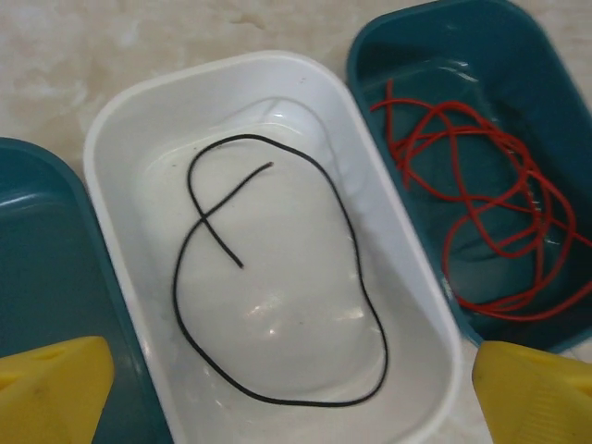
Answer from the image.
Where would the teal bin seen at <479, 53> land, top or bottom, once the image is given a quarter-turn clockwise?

bottom

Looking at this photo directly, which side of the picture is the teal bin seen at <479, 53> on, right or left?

right

